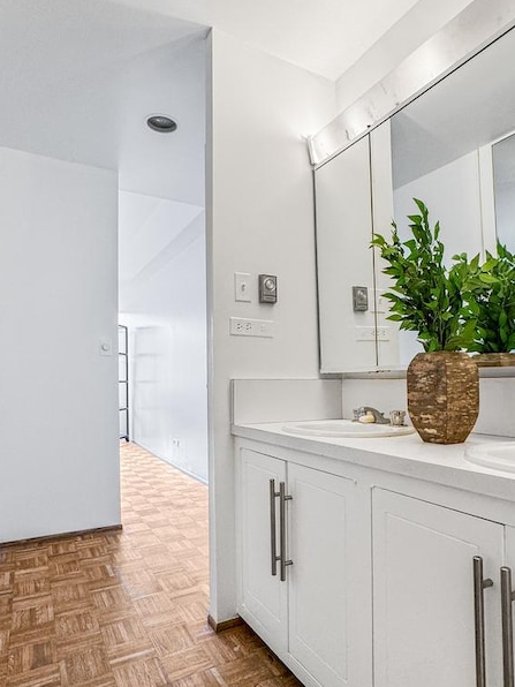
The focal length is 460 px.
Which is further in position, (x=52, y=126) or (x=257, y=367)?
(x=52, y=126)

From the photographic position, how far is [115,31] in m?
2.08

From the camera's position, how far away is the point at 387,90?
72.1 inches

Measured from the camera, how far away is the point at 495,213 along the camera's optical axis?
1.44 metres

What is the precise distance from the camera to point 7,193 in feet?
9.80

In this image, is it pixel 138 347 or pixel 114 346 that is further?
pixel 138 347

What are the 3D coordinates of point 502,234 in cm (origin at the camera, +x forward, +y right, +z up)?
(139, 74, 32)

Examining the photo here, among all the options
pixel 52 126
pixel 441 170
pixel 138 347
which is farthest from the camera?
pixel 138 347

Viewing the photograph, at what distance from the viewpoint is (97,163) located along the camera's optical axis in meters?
3.20

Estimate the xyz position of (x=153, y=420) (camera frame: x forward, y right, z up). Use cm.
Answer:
(645, -145, -111)

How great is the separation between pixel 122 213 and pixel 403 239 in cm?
330

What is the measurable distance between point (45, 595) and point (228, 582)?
37.8 inches

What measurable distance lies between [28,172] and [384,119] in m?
2.26

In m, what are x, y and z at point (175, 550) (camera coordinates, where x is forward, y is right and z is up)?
(2.57, -0.47, -1.21)

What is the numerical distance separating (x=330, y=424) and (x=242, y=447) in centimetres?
35

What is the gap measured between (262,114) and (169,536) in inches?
94.3

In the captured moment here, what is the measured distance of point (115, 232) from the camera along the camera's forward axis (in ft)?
10.7

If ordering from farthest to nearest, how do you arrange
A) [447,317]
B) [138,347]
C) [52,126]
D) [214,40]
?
[138,347], [52,126], [214,40], [447,317]

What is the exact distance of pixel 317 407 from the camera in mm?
2027

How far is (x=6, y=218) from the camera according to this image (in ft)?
9.69

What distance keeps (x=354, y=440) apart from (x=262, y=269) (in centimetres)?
96

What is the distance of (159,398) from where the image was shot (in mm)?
6202

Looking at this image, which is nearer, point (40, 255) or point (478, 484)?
point (478, 484)
